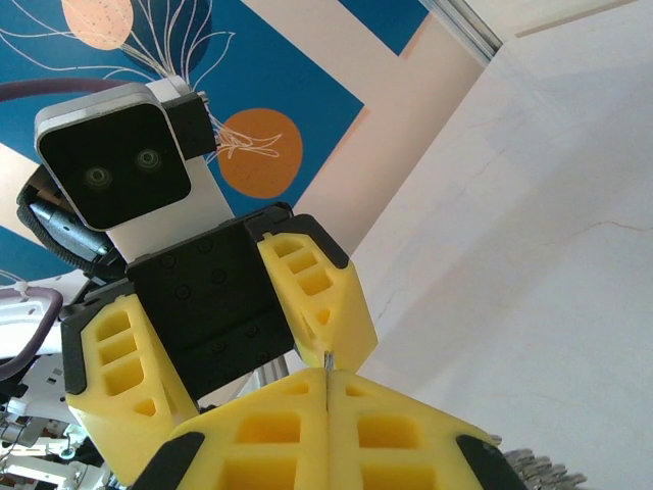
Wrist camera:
[request] depth from camera for the surface at (45, 307)
Answer in a sentence.
[reply] Along the camera's viewing axis, the surface at (45, 307) is 30.0 centimetres out.
[request] depth from camera for the surface at (273, 70)
Answer in a sentence.
[reply] The surface at (273, 70) sits 70.2 centimetres from the camera.
[request] Has the surface at (92, 300) got more than 40 centimetres of space between it and the camera?
[reply] Nope
[request] Okay, how far behind the surface at (160, 248) does the surface at (565, 76) sit? Answer in a sentence.
[reply] With the surface at (160, 248) set to zero depth, the surface at (565, 76) sits at 34.4 centimetres.
[request] How far does the camera sit from the surface at (451, 205)? Answer in a sentence.
[reply] The image puts the surface at (451, 205) at a depth of 57.8 centimetres.
[request] how far the surface at (273, 70) from the surface at (160, 248)
Answer in a sentence.
[reply] The estimated distance from the surface at (160, 248) to the surface at (273, 70) is 60.7 centimetres.
[request] What's the z-distance of the surface at (425, 389) from the camera? Answer in a sentence.
[reply] The camera depth at the surface at (425, 389) is 42.7 centimetres.
[request] How far apart, point to point, are the surface at (92, 300) and the surface at (425, 389)? Answer in a sentence.
[reply] The surface at (92, 300) and the surface at (425, 389) sit about 36.5 centimetres from each other.
